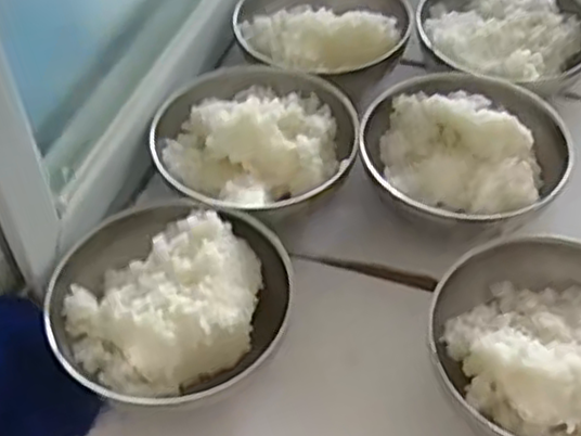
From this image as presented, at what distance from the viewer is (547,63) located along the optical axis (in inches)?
25.81

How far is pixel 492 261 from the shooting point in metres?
0.52

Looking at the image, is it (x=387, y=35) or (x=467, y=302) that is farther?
(x=387, y=35)

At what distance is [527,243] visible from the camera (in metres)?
0.51

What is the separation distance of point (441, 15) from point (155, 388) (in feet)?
1.39

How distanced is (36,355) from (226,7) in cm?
35.6

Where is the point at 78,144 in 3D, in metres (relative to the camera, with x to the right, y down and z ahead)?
(-0.143, -0.049, 0.534)

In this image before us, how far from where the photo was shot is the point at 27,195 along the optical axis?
1.526ft

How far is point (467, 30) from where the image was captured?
66.3cm

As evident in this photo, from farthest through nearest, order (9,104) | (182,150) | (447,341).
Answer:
(182,150)
(447,341)
(9,104)

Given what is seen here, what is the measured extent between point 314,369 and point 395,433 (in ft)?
0.22

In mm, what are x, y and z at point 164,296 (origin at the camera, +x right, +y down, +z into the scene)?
(-77, 48, 483)

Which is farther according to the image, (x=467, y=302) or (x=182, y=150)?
(x=182, y=150)

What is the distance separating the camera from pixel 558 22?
0.68 meters

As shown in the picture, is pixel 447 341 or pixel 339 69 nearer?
pixel 447 341

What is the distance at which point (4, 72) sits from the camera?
0.42m

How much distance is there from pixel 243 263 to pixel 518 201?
0.20 meters

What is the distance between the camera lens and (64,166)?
1.698ft

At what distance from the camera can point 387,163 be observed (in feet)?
1.98

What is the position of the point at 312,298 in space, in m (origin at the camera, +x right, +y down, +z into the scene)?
(0.016, 0.057, 0.554)

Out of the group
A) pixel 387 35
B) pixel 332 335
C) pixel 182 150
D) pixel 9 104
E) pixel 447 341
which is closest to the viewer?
pixel 9 104

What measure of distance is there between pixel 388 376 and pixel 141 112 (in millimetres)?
268

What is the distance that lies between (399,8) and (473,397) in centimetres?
36.8
